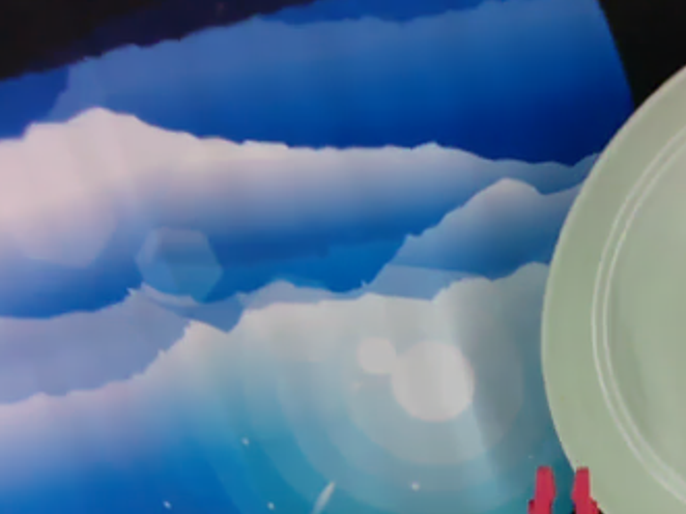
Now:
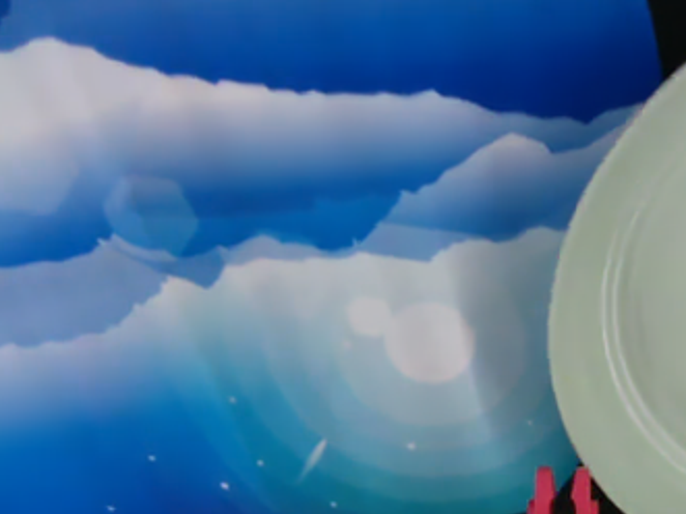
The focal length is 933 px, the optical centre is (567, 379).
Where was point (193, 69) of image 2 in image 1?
[222, 131]
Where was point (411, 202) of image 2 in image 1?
[415, 244]
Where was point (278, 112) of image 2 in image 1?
[297, 167]
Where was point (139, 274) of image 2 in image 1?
[165, 321]
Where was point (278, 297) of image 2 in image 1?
[292, 339]
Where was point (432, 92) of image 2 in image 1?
[433, 143]
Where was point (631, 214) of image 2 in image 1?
[613, 239]
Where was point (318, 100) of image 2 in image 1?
[331, 154]
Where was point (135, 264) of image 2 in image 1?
[162, 311]
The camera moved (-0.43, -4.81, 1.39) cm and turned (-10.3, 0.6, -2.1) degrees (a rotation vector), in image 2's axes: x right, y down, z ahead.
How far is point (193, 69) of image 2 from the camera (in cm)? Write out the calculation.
Same point in image 1: (222, 131)
Lens distortion: small
Corrected for the turn = (222, 131) rotated by (10.3, -0.6, 2.1) degrees = (200, -75)
Parallax in y = -75 - 69 = -144 px
Pixels from centre = -75 - 379 = -454 px
Depth = (focal length · move down - pixels from centre · move ahead) / parallax = (933 · (-4.81) - (-454) · 1.39) / (-144) = (-4487.73 - (-631.06)) / (-144) = -3856.67 / (-144) = 26.8 cm
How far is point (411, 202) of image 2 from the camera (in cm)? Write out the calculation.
Same point in image 1: (415, 244)
Lens distortion: small
Corrected for the turn = (415, 244) rotated by (10.3, -0.6, 2.1) degrees = (406, 60)
Parallax in y = 60 - 202 = -142 px
Pixels from centre = 60 - 379 = -319 px
Depth = (focal length · move down - pixels from centre · move ahead) / parallax = (933 · (-4.81) - (-319) · 1.39) / (-142) = (-4487.73 - (-443.41)) / (-142) = -4044.32 / (-142) = 28.5 cm
